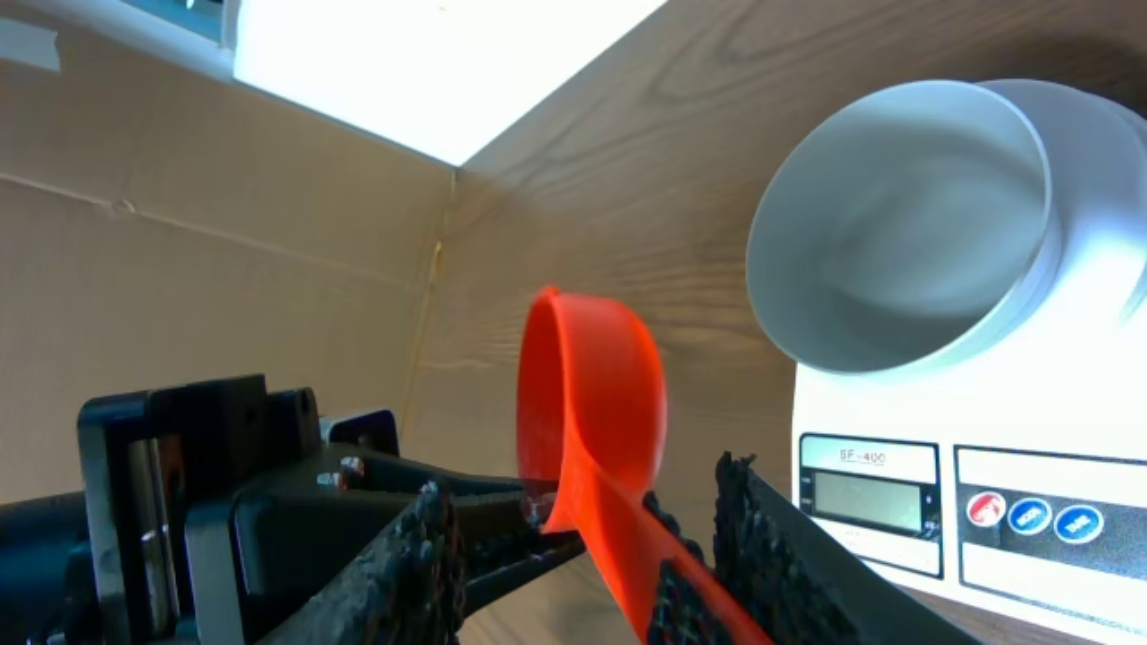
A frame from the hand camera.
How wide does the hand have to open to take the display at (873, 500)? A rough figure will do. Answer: 2 cm
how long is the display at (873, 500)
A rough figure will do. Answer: 5 cm
